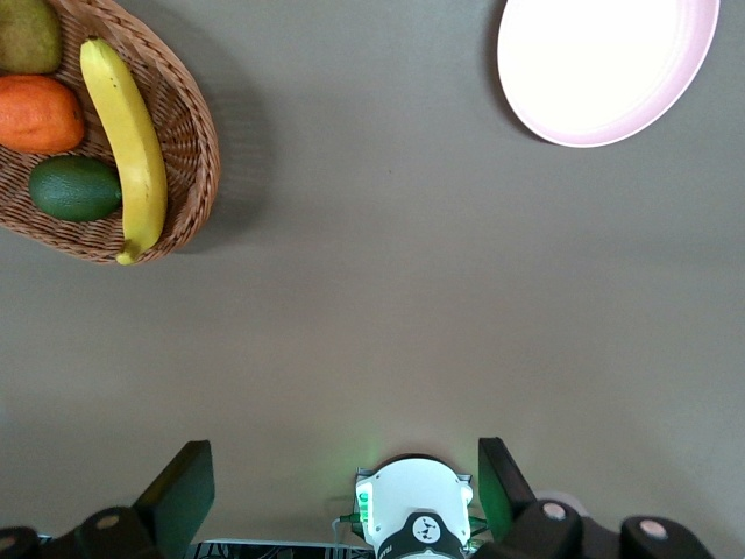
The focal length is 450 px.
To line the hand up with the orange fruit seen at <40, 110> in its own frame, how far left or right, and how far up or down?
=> 28.0 centimetres to the left, 18.2 centimetres up
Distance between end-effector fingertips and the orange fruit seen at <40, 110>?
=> 41.8 centimetres
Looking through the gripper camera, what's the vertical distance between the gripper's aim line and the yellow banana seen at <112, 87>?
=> 20.1 centimetres up
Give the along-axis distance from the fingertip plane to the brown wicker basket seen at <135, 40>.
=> 23.5 centimetres
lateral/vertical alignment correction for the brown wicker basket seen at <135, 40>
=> 18.5 centimetres to the left, 23.4 centimetres up
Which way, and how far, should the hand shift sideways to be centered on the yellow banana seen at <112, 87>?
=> 21.6 centimetres to the left
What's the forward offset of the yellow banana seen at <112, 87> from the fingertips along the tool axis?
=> 25.3 centimetres
